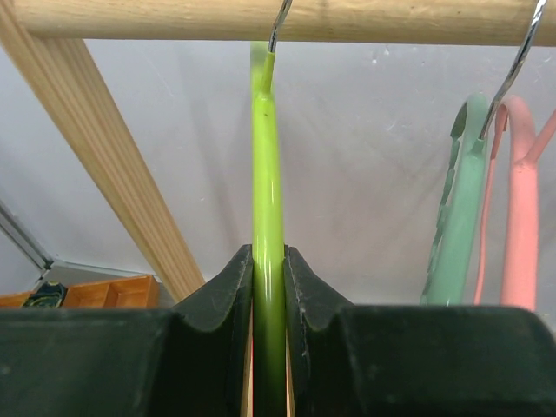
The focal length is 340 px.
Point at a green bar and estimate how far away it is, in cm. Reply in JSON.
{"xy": [269, 301], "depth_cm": 11.2}
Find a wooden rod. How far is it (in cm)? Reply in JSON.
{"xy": [58, 69], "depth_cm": 22.4}
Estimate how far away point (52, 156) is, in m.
0.578
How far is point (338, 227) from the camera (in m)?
0.542
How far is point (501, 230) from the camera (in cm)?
47.1
